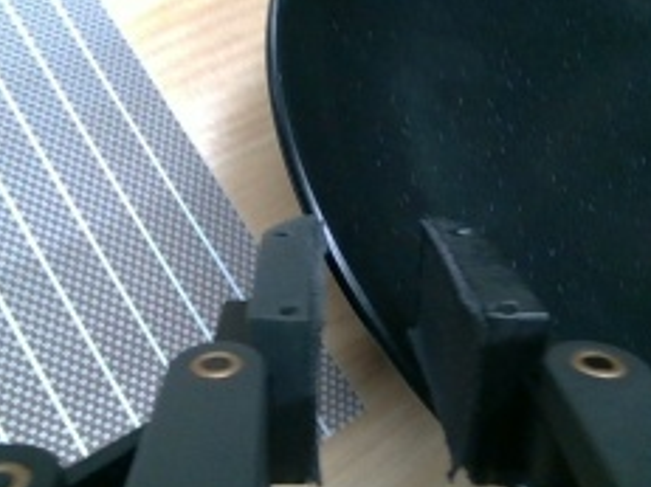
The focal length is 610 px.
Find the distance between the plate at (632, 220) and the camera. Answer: Roughly 18.5 centimetres
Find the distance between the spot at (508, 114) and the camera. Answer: Roughly 18.5 centimetres
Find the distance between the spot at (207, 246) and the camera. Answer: Roughly 16.5 centimetres
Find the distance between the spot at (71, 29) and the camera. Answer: Roughly 17.6 centimetres
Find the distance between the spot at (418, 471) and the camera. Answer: Roughly 16.1 centimetres
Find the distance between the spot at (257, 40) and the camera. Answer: Roughly 19.5 centimetres
